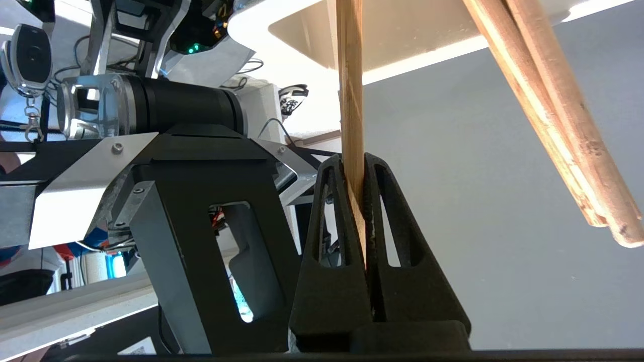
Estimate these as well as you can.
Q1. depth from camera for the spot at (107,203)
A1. Depth: 366 millimeters.

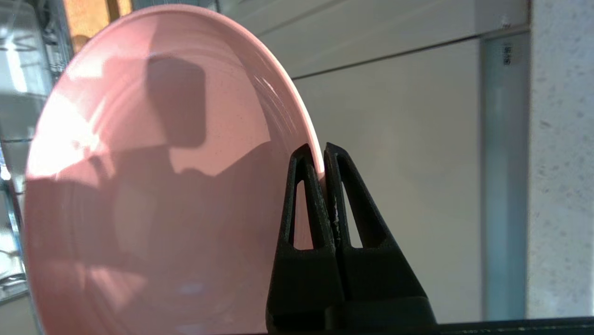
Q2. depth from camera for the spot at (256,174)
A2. Depth: 165 millimeters.

